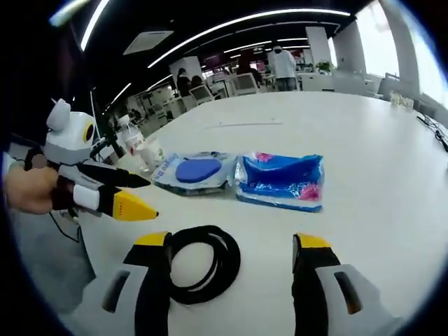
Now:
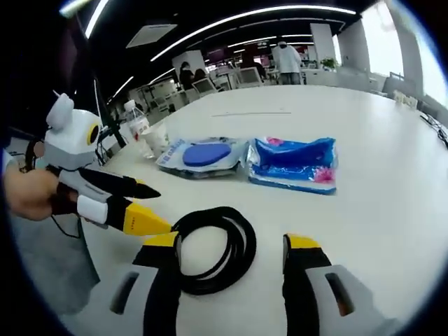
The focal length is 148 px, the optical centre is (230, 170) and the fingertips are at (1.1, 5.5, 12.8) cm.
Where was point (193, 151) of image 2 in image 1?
[185, 167]
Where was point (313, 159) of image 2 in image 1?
[300, 175]
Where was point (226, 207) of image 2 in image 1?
[213, 226]
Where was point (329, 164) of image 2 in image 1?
[316, 181]
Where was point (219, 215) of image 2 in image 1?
[206, 232]
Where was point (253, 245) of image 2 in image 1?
[237, 260]
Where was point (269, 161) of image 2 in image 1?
[257, 178]
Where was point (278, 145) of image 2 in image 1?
[266, 160]
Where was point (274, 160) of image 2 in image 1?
[261, 177]
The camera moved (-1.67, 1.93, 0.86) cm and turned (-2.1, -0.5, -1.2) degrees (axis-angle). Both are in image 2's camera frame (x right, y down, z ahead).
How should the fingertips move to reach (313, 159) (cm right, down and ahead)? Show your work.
Same point in image 1: (300, 175)
Lens distortion: too large to triangulate
Estimated depth ≈ 18.9 cm
Right of the camera ≈ 12.0 cm
Down from the camera ≈ -1.6 cm
From the fingertips = (right, down, depth) − fingertips = (12.0, -1.6, 18.9) − (1.1, 5.5, 12.8) = (10.9, -7.1, 6.1) cm
Would the fingertips close on that exact spot? no
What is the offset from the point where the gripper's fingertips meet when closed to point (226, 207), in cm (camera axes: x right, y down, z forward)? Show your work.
Same point in image 1: (213, 226)
Lens distortion: small
With the camera's turn undone = (213, 226) rotated by (2.1, 0.5, 1.2) degrees = (213, 219)
Shift in x = 213 − 226 = -13 px
Pixels from centre = 213 − 230 = -17 px
Depth = (focal length × move right − pixels from centre × move ahead) ÷ shift = (148 × (-1.67) − (-17) × 0.86) ÷ (-13) = (-247.16 − (-14.62)) ÷ (-13) = -232.54 ÷ (-13) = 17.9 cm
Right of the camera ≈ -0.5 cm
Down from the camera ≈ 4.6 cm
From the fingertips = (right, down, depth) − fingertips = (-0.5, 4.6, 17.9) − (1.1, 5.5, 12.8) = (-1.6, -0.9, 5.1) cm
Would the fingertips close on that exact spot? no
